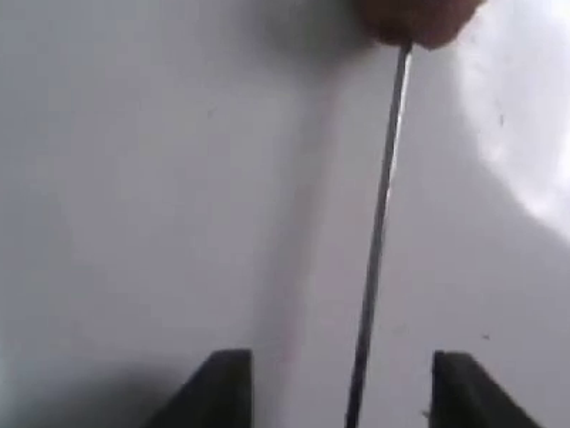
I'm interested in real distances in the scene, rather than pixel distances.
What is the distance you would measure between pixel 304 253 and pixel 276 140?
0.075 ft

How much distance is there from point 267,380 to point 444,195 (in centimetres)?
5.6

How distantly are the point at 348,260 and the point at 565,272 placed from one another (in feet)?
0.203

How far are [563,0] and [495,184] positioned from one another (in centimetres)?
5.2

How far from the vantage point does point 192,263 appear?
0.416 ft

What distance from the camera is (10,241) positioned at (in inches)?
4.51

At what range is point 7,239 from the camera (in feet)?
0.375

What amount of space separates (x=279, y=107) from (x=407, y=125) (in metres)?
0.030

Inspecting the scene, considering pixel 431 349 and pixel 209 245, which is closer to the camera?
pixel 209 245

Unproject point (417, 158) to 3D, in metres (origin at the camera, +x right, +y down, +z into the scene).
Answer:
(0.029, -0.012, 0.149)

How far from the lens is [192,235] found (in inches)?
5.00

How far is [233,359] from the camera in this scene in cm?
11.0

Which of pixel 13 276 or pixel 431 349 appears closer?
pixel 13 276

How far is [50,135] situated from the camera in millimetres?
118

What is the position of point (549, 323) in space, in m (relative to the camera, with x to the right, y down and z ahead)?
(0.064, 0.026, 0.164)

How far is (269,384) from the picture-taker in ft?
0.435

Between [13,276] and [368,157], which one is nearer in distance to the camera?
[13,276]

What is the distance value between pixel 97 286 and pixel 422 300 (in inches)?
2.66

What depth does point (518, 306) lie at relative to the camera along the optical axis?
0.160m

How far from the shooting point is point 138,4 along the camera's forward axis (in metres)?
0.125

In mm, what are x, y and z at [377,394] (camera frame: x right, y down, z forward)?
(19, 37, 143)
